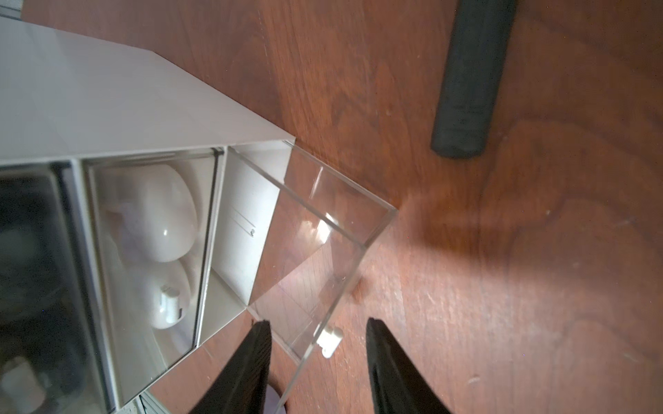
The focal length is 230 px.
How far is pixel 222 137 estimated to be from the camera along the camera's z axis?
113 mm

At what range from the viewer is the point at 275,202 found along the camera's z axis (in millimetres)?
159

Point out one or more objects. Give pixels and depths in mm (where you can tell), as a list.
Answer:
- black handle [463,89]: 84 mm
- dark drawer [32,268]

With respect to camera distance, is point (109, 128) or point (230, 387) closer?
point (230, 387)

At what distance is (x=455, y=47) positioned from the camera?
8.4cm

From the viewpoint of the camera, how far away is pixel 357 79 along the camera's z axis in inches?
4.46

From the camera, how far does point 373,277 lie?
13.4 cm

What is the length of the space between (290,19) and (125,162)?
103 mm

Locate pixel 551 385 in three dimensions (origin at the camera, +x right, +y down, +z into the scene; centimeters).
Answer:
(9.9, 7.3, 9.9)

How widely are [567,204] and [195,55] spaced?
224mm

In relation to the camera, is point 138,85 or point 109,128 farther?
point 138,85

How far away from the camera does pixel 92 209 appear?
0.271 ft

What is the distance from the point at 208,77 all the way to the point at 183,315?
0.499 feet

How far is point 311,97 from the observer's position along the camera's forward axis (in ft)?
0.422

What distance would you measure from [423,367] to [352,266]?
65 millimetres

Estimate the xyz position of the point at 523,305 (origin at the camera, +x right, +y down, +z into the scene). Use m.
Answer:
(0.086, 0.040, 0.098)

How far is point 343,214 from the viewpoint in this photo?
0.134 m

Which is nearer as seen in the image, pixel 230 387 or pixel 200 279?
pixel 230 387
